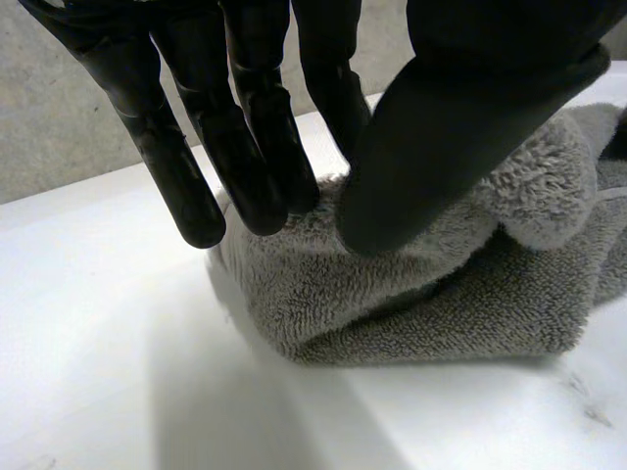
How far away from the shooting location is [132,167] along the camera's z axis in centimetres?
64.6

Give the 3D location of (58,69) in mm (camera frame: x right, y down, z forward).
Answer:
(-387, -256, 575)

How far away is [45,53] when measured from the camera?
1.844 ft

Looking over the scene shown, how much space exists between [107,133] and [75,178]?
0.305 feet

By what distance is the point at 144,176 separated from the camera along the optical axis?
0.595 meters

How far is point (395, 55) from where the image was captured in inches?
31.70

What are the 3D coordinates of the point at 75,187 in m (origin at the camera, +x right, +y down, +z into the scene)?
(-0.384, -0.082, 0.614)

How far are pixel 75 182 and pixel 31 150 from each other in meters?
0.075

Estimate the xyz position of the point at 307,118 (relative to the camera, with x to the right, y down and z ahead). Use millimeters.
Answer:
(-14, -229, 737)

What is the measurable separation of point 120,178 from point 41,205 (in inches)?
4.52

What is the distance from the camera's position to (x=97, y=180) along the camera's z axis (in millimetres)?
623

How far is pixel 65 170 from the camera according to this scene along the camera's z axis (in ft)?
2.063

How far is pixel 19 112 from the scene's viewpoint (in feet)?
1.888

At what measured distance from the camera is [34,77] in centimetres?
56.8

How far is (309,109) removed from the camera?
2.525ft

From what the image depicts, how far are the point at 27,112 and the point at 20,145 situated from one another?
0.175ft
